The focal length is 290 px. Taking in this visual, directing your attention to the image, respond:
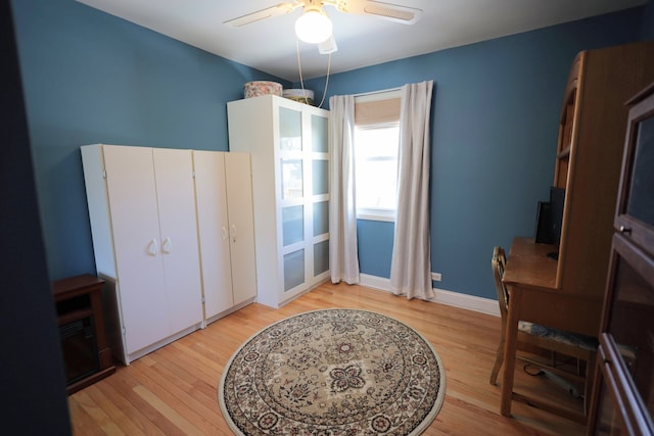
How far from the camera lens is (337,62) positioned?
327 cm

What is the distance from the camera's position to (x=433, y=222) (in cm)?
321

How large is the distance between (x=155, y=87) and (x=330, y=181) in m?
2.07

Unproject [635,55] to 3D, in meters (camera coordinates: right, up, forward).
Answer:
(1.31, 0.69, 1.23)

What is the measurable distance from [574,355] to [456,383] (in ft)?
2.40

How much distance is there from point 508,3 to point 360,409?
300cm

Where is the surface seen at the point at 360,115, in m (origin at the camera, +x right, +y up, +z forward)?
(0.40, 1.23, 3.49)

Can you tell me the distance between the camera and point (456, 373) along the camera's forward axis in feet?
6.89

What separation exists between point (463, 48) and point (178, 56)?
8.98 ft

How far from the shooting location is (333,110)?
3.57 meters

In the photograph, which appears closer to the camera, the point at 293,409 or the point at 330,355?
the point at 293,409

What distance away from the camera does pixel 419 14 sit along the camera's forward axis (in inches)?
63.9

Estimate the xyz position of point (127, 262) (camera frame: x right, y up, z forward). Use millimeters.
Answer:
(-1485, -334, 2154)

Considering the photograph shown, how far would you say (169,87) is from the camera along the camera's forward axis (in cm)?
266

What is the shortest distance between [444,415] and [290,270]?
199cm

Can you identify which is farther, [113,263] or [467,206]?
[467,206]

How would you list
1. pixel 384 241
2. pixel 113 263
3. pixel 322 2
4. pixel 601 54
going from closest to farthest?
pixel 601 54 → pixel 322 2 → pixel 113 263 → pixel 384 241

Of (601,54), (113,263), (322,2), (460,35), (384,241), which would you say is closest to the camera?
(601,54)

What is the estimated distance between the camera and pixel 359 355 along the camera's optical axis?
229 cm

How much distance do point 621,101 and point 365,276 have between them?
2875mm

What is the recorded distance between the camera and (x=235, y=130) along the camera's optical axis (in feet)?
10.4

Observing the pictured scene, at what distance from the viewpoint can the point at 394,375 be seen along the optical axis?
2064mm
